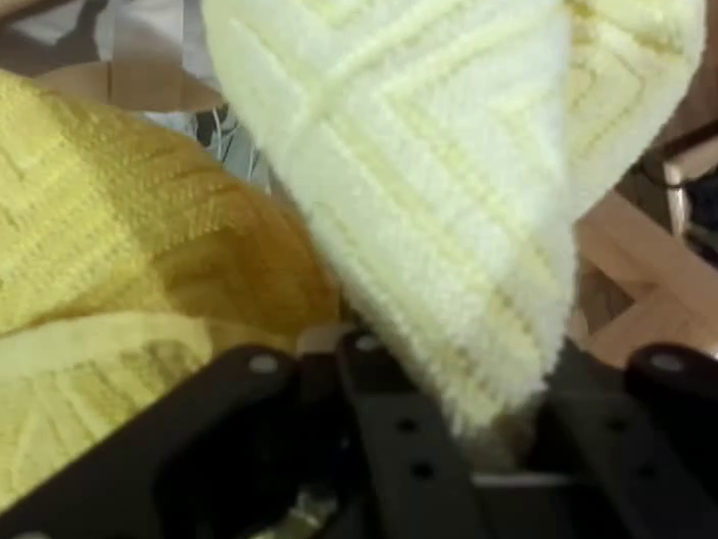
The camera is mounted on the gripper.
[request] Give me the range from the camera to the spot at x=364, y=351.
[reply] 128 mm
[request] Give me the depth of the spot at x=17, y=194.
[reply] 158 mm
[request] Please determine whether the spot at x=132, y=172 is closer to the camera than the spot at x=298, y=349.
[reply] no
